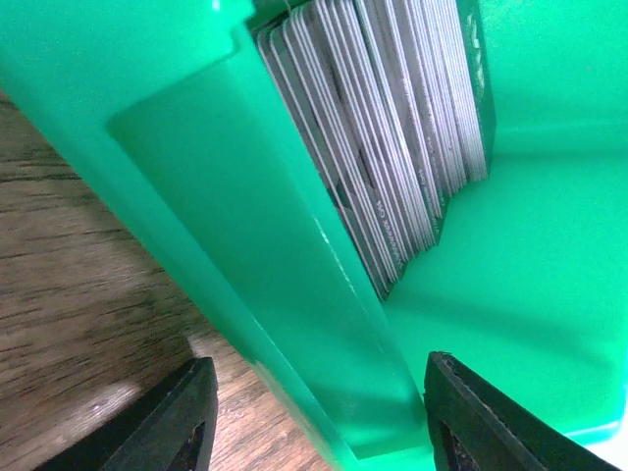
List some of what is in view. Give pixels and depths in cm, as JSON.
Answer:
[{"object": "green bin", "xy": [245, 255], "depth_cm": 5.8}]

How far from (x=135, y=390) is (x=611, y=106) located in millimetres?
198

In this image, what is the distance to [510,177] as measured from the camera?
0.519ft

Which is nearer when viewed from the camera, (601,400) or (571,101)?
(601,400)

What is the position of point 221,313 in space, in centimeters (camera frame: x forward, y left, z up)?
(6.4, 1.6, -1.2)

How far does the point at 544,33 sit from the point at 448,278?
0.362 ft

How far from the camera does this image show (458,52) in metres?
0.131

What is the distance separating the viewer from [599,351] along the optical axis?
95mm

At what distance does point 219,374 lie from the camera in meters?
0.102

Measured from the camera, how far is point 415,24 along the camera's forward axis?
0.115 metres

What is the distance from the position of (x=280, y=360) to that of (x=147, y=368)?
3.7cm

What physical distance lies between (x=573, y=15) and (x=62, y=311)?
0.195 metres

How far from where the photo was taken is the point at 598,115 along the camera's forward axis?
0.525 ft

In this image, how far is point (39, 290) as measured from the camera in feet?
0.234

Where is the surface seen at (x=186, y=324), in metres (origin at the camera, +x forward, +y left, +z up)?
(0.094, 0.032, -0.021)

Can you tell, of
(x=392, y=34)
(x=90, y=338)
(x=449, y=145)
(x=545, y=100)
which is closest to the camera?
(x=90, y=338)

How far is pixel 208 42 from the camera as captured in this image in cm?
4.1

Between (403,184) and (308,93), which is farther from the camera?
(403,184)
